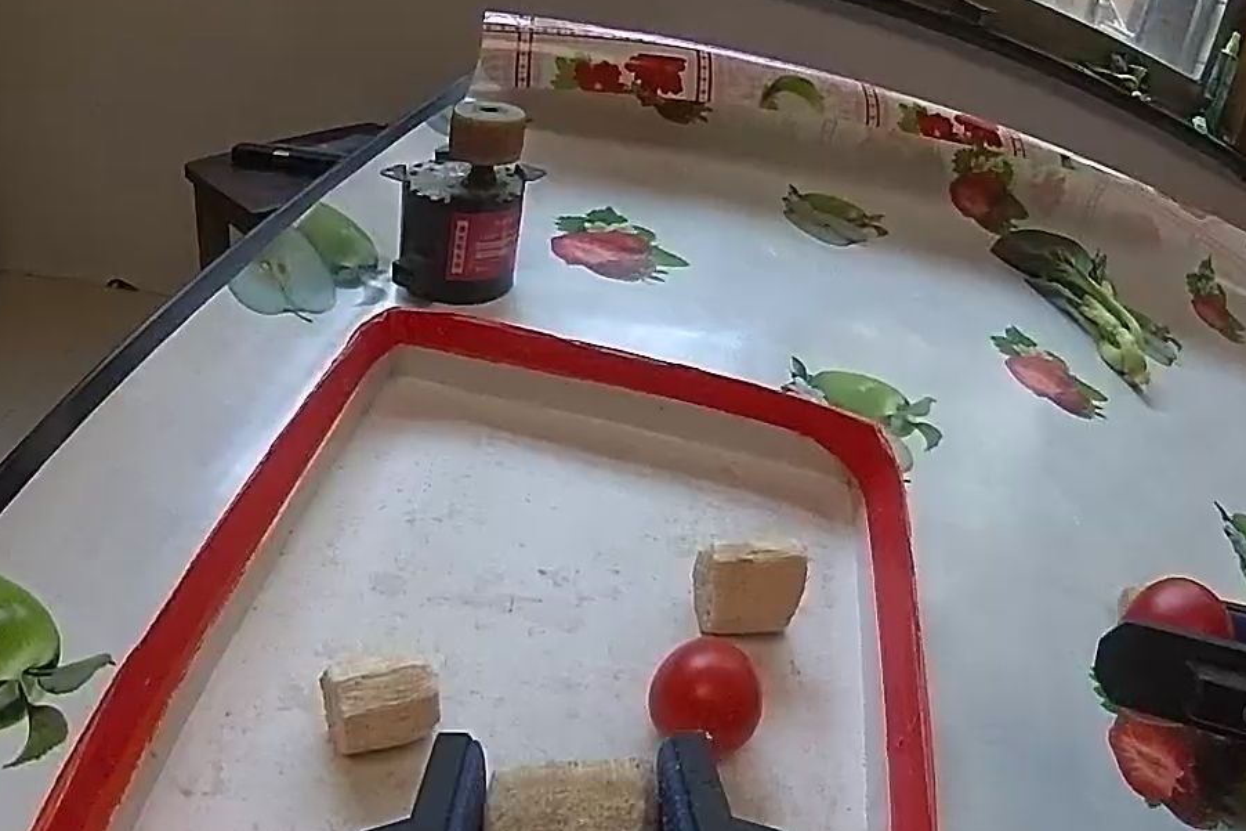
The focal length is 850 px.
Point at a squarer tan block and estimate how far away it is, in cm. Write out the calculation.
Position in the image: (752, 586)
Endpoints: (693, 592), (806, 587)
Size in the image = √((806 − 693)² + (592 − 587)²) = 113 px
True size ≈ 3.6 cm
Depth = focal length × true size ÷ size in the image = 850 × 3.6 ÷ 113 = 27.1 cm
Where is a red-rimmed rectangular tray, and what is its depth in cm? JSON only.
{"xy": [897, 600], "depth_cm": 26.4}
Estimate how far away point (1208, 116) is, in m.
1.05
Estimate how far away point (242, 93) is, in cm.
138.1
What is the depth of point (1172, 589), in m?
0.16
